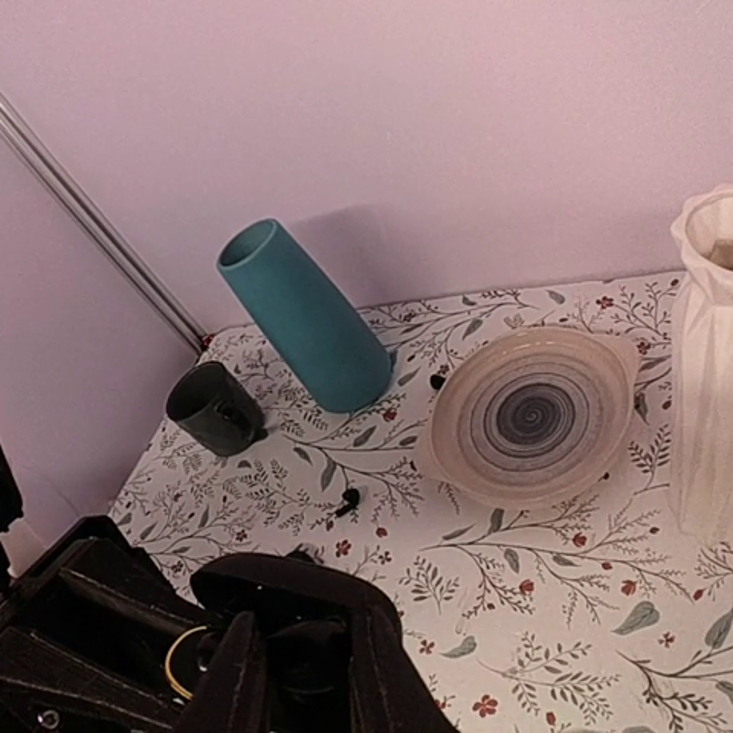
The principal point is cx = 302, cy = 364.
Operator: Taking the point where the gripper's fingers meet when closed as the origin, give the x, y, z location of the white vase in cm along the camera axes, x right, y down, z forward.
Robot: 19.6, -11.4, 8.6
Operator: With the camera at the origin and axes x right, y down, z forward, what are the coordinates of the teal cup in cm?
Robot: 0.9, -3.6, 49.4
